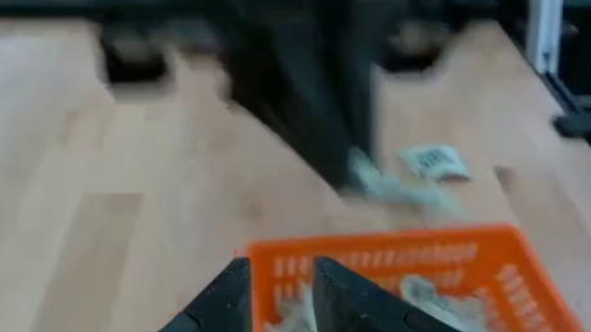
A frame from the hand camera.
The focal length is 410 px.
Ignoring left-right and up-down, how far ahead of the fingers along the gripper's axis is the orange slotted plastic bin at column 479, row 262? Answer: about 0.115 meters
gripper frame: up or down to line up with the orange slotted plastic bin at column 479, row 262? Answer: down
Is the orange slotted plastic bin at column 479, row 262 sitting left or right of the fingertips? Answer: right
